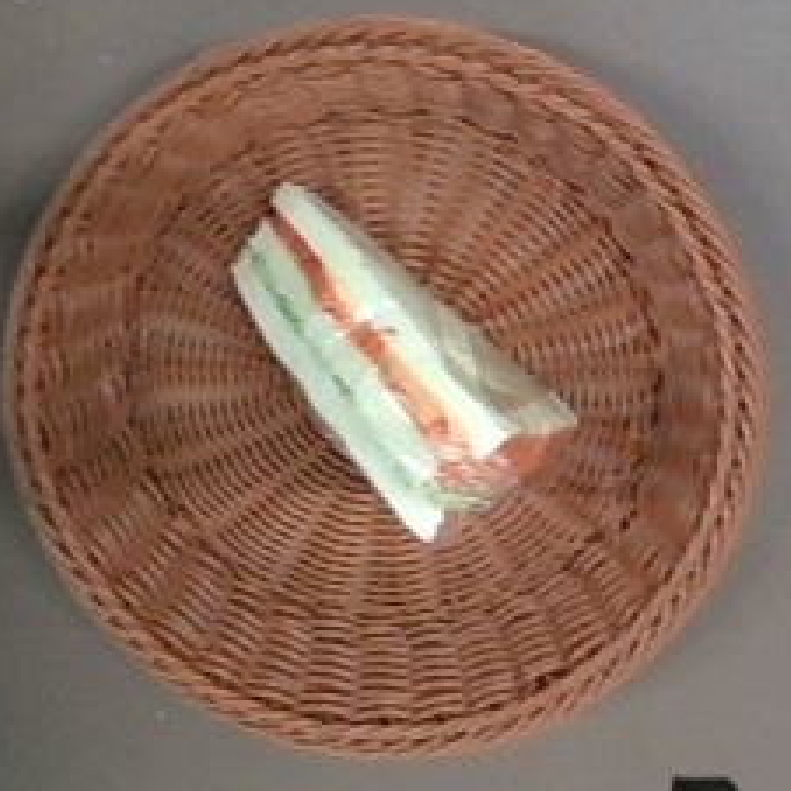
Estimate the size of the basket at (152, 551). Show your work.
Actual size ≈ 29.3 cm
Opposite edges: (1, 386), (761, 386)
Size in pixels = 761 - 1 = 760 px
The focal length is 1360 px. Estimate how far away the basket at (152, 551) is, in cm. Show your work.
Distance from the camera = focal length · actual size / size in pixels = 1360 · 29.3 / 760 = 52.4 cm
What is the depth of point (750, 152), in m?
0.560
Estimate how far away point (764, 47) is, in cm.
55.3
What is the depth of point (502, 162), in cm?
54.7
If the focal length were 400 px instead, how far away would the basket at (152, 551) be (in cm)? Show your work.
Distance from the camera = focal length · actual size / size in pixels = 400 · 29.3 / 760 = 15.4 cm
